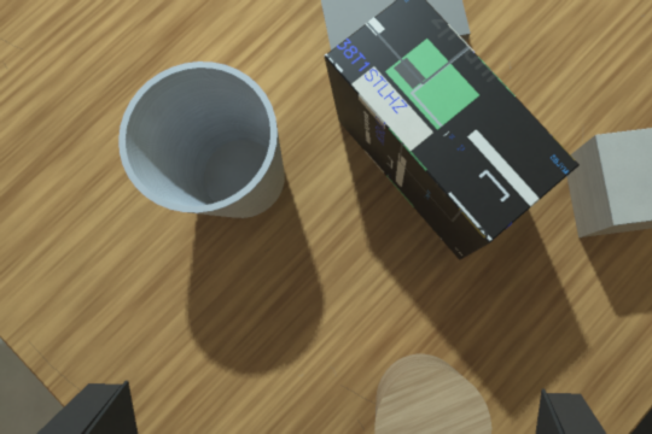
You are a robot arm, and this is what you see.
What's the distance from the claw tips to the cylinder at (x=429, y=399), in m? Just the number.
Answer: 0.139
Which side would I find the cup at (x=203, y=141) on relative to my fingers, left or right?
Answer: left
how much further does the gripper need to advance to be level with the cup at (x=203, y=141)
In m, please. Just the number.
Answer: 0.216
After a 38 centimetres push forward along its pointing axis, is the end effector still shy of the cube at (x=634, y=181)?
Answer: no
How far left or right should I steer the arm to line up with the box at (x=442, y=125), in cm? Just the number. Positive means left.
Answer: -3.3
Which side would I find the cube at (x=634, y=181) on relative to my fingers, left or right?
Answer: right
